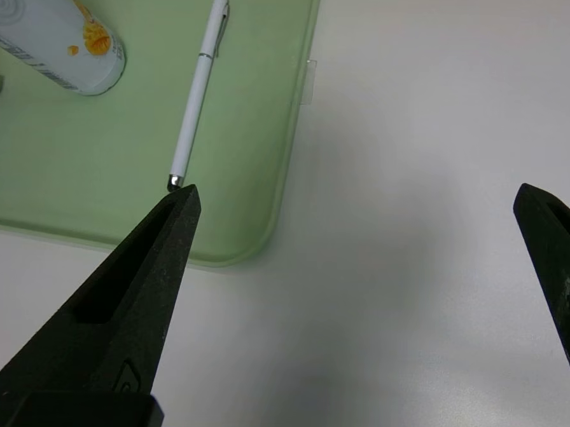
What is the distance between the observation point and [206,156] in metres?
0.269

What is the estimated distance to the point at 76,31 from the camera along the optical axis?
0.836ft

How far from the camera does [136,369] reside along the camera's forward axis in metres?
0.078

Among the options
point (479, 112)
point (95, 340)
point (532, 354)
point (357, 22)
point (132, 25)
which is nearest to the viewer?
point (95, 340)

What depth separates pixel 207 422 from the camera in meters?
0.237

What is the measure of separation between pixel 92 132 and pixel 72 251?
0.082m

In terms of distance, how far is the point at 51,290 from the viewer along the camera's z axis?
281mm

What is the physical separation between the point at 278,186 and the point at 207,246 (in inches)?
2.24

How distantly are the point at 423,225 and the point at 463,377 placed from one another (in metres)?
0.082

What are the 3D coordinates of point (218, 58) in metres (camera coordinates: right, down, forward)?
(-0.044, -0.104, 0.281)

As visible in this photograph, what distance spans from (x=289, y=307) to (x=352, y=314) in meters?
0.036

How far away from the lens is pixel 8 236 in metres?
0.299

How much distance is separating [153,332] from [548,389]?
7.93 inches

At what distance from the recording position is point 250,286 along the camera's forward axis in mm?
246

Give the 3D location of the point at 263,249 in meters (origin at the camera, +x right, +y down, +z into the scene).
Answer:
(-0.012, 0.021, 0.248)

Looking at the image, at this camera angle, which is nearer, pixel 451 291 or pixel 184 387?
pixel 451 291

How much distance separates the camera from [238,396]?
0.771ft

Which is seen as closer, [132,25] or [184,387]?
[184,387]

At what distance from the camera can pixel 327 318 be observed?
0.230 m

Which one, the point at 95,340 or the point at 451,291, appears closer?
the point at 95,340

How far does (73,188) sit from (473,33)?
27.7cm

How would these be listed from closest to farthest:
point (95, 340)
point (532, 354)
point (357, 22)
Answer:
1. point (95, 340)
2. point (532, 354)
3. point (357, 22)

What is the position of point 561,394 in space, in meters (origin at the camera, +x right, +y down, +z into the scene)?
(0.137, 0.090, 0.192)
